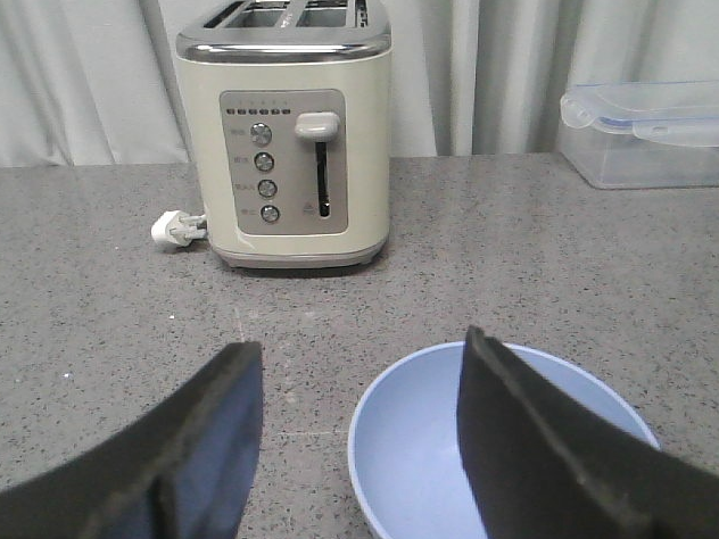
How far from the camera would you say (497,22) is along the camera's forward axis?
61.1 centimetres

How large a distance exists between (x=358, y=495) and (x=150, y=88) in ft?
1.752

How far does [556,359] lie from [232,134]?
0.819ft

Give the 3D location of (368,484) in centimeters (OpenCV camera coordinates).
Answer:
(0.4, 9.4, 25.0)

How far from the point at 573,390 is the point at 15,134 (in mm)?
651

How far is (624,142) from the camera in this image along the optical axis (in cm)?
53.8

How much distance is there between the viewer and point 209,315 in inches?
16.34

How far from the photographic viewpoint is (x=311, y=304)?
0.424 m

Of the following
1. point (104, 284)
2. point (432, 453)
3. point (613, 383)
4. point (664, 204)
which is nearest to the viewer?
point (432, 453)

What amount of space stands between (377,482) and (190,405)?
0.195 metres

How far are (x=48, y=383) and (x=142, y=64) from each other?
14.91 inches

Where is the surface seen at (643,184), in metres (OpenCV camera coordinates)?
(0.288, -0.086, 0.567)

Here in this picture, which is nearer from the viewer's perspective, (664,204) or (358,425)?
(358,425)

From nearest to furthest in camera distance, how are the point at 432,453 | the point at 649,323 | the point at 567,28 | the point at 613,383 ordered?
the point at 432,453 < the point at 613,383 < the point at 649,323 < the point at 567,28

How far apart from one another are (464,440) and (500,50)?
0.602 meters

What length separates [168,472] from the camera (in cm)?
7.1

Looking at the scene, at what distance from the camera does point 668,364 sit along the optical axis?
0.364 meters

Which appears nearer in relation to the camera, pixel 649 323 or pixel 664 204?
pixel 649 323

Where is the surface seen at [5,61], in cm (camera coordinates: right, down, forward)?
(-38.2, -22.4, 59.6)

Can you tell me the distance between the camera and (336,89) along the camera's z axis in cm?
36.1

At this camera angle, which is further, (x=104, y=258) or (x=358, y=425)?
(x=104, y=258)

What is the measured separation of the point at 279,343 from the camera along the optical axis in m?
0.387

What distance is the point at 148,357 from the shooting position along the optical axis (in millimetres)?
379
